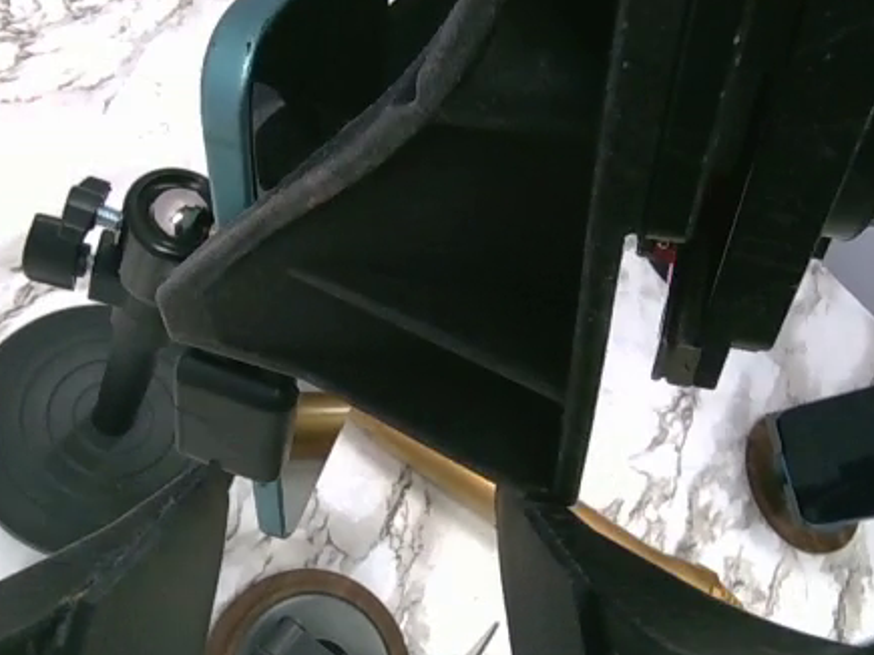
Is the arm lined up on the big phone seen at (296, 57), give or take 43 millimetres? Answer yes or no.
no
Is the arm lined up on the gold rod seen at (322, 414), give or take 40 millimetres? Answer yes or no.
yes
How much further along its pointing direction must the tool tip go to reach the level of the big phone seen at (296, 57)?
about 4.2 centimetres
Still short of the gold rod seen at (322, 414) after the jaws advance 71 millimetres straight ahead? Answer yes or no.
no
